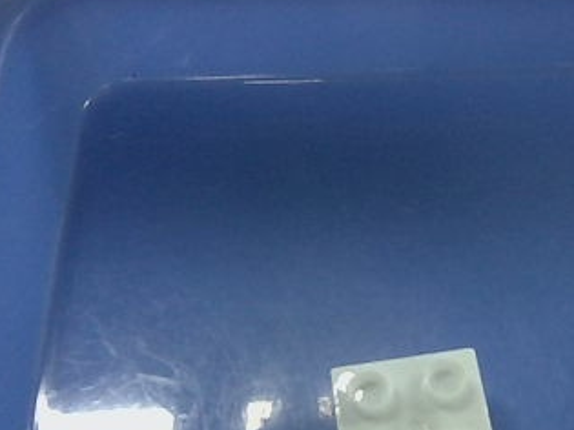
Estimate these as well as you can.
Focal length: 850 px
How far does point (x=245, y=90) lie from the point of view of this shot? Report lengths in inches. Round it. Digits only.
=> 10
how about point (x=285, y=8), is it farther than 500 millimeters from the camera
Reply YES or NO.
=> NO
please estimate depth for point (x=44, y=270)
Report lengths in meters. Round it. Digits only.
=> 0.22
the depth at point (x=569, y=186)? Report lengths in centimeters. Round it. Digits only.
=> 22
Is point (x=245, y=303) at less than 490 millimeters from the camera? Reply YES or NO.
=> YES
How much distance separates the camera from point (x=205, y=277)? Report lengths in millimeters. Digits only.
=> 220
